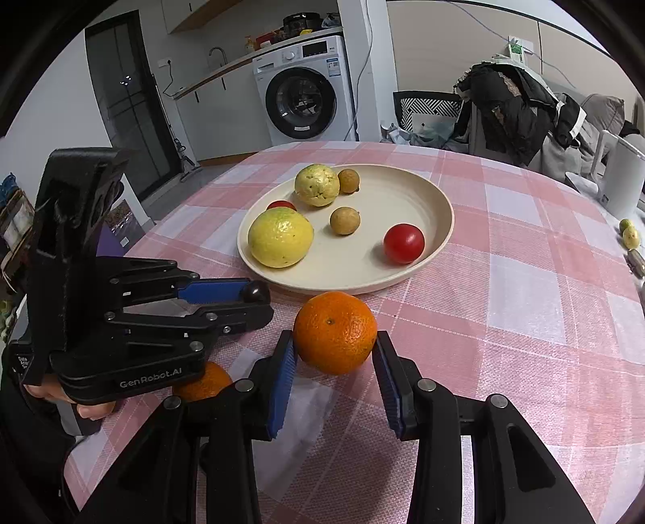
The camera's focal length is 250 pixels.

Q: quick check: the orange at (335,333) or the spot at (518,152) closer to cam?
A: the orange at (335,333)
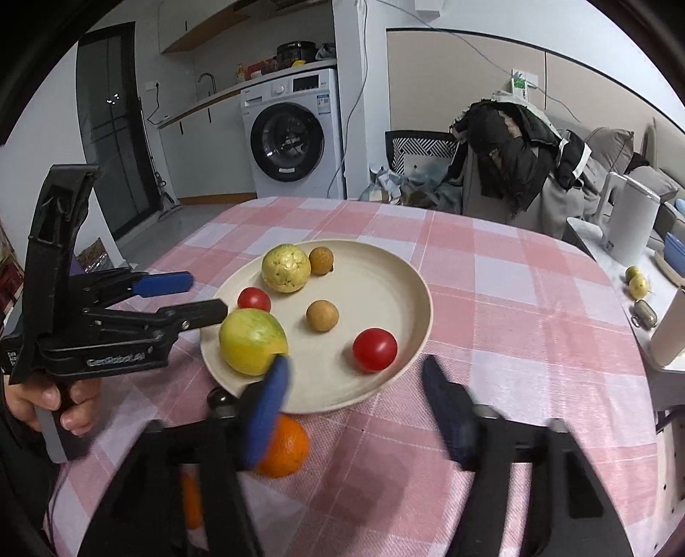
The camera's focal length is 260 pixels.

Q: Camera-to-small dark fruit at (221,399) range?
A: 152 millimeters
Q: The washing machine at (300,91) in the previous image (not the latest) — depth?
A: 1215 millimeters
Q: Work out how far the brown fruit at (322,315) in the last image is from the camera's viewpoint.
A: 209 millimeters
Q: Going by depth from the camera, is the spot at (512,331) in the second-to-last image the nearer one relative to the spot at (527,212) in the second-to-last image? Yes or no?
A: yes
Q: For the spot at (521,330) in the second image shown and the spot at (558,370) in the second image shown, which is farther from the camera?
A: the spot at (521,330) in the second image shown
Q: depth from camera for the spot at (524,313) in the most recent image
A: 211 millimeters
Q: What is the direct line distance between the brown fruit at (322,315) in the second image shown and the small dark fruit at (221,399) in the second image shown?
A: 102 millimeters
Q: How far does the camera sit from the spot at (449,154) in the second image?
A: 1486 millimeters
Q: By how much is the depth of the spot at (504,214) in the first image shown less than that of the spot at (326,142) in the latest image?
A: 1018 millimeters
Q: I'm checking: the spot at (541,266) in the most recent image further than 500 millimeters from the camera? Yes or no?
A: no
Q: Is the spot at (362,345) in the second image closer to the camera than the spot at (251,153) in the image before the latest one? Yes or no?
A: yes
